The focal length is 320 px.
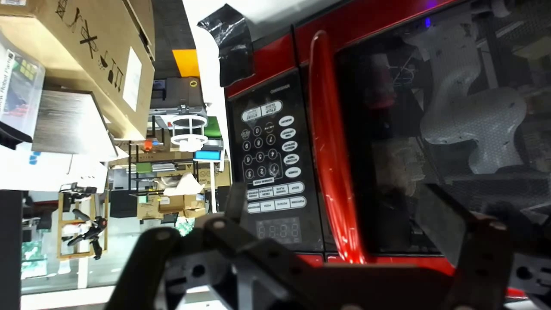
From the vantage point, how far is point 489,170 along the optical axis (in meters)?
0.222

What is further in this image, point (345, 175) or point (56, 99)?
point (56, 99)

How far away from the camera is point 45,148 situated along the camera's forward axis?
3.485ft

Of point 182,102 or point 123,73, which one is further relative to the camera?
point 182,102

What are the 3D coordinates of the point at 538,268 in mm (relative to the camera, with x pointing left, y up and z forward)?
(-92, -39, 112)

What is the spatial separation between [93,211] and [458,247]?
4.677 meters

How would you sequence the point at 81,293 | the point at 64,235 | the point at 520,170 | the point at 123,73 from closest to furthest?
the point at 520,170 → the point at 123,73 → the point at 64,235 → the point at 81,293

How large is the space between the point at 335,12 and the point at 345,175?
157mm

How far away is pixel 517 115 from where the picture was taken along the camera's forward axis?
0.213m

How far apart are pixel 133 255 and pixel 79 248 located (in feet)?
15.151

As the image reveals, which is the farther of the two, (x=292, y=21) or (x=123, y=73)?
(x=123, y=73)

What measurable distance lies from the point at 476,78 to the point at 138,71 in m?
1.362

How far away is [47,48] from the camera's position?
0.797m

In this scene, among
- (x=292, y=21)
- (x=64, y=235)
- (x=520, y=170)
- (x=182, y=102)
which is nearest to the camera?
(x=520, y=170)

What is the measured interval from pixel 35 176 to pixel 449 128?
4.355 feet

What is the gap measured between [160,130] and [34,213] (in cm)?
263.6

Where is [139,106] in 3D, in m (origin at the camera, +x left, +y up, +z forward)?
(0.596, 0.218, 1.375)

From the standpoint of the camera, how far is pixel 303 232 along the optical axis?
306 mm

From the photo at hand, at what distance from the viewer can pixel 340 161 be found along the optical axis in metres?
0.248

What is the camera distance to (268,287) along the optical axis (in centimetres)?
8.6

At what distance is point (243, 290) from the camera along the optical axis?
0.319 ft

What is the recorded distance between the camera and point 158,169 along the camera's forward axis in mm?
3941

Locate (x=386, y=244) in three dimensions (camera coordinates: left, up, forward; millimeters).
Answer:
(-91, -73, 261)
